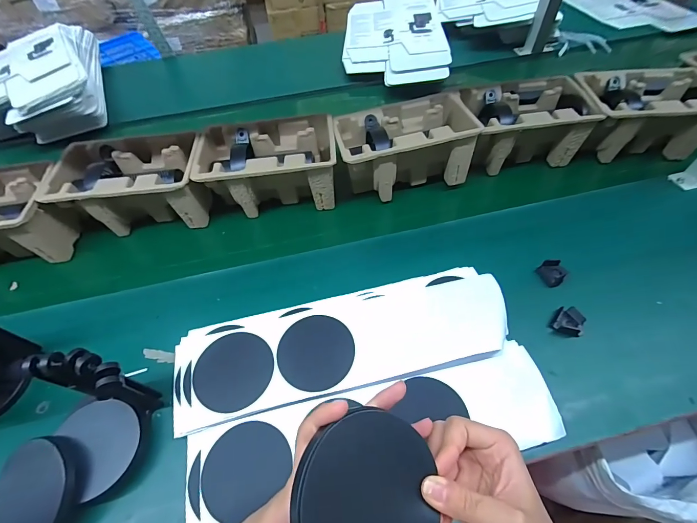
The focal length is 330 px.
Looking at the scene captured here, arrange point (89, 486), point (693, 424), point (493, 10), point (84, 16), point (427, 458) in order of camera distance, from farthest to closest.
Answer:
point (84, 16) > point (493, 10) > point (693, 424) > point (89, 486) > point (427, 458)

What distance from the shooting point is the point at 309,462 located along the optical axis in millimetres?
189

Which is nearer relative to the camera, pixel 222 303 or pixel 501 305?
pixel 501 305

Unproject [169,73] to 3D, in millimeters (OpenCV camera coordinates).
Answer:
(-535, -560, 1009)

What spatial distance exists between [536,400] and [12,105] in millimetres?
1130

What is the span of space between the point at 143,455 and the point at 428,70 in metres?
0.898

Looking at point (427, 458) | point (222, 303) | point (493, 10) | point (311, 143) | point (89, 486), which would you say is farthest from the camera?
point (493, 10)

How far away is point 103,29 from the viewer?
150.7cm

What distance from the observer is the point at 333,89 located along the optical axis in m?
0.907

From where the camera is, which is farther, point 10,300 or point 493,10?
point 493,10

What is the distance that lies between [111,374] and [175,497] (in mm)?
146

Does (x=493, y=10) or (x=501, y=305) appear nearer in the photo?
(x=501, y=305)

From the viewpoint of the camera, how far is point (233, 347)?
1.361 feet

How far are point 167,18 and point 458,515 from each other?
6.719ft

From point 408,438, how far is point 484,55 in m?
1.082

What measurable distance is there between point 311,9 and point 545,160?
143.7 cm

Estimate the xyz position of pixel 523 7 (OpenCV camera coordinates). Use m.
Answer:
(0.480, -0.695, 0.915)

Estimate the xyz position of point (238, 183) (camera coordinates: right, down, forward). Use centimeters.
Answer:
(-17.6, -12.4, 53.4)

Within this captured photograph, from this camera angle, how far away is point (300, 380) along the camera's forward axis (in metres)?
0.390

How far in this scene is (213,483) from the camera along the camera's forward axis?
346 millimetres

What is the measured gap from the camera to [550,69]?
0.938 meters

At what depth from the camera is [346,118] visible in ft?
1.940

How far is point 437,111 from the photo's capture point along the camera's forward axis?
1.910ft
